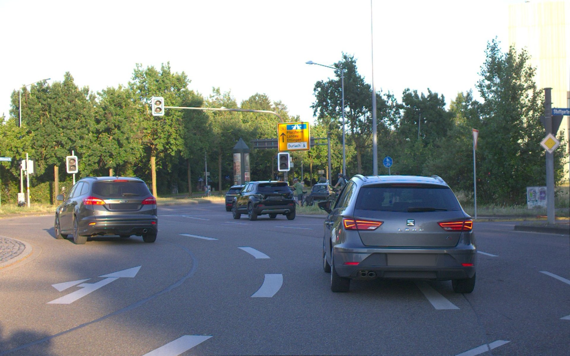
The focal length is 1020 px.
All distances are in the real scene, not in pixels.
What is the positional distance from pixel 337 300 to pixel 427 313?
46.6 inches

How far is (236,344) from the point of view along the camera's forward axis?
8644mm

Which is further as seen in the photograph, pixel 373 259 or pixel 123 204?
pixel 123 204

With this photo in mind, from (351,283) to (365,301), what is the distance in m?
0.26

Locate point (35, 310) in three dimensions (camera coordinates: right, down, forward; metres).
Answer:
(-2.63, 1.43, 10.79)

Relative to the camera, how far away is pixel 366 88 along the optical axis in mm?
75735

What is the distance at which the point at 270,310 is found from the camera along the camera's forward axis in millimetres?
10814

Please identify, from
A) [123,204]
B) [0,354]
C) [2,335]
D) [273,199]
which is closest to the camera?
[0,354]

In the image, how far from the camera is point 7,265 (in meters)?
15.9

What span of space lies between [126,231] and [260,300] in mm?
10012

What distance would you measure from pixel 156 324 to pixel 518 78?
126 feet

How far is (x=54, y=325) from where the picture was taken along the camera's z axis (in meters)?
9.76

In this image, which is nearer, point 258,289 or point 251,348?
point 251,348

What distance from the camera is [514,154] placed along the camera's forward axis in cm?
4605

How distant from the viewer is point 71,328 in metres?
9.59

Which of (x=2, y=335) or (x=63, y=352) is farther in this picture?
(x=2, y=335)

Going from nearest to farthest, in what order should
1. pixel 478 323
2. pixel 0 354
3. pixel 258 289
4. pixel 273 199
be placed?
pixel 0 354 < pixel 478 323 < pixel 258 289 < pixel 273 199

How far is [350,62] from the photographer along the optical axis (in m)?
77.0

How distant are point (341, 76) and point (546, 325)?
6690 centimetres

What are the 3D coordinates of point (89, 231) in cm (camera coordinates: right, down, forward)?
(-413, 122, 2169)

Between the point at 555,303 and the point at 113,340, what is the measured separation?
527cm

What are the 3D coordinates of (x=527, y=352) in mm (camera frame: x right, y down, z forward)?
(1970, 1432, 8211)

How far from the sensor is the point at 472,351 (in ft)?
27.2
